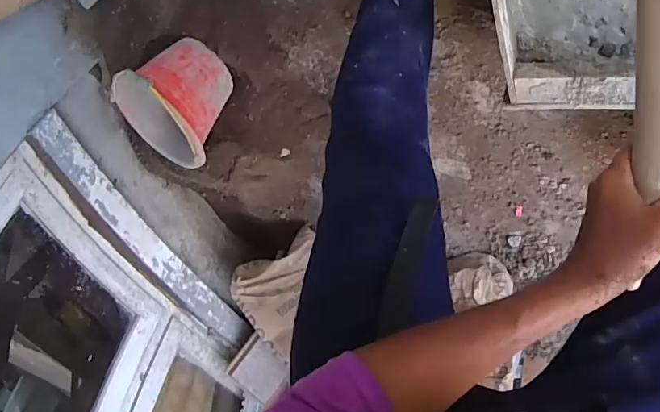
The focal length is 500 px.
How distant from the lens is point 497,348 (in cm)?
34.2

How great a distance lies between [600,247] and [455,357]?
14.0cm

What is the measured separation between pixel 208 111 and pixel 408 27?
57.1 centimetres

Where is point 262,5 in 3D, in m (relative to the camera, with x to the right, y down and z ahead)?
(-0.170, -0.427, 1.025)

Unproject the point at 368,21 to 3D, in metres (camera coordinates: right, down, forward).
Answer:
(0.044, -0.258, 0.667)

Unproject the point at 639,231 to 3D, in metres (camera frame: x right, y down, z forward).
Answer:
(0.226, 0.022, 0.315)

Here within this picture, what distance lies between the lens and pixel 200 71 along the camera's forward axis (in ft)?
3.437

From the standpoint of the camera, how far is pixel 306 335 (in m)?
0.512

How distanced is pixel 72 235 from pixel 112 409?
1.505 feet

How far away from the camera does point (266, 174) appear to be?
1311 millimetres

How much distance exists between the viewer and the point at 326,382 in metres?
0.350

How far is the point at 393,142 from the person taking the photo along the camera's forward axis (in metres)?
0.539

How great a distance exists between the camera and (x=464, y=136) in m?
1.080

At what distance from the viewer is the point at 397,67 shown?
2.061 feet

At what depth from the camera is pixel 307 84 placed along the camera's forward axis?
3.709ft
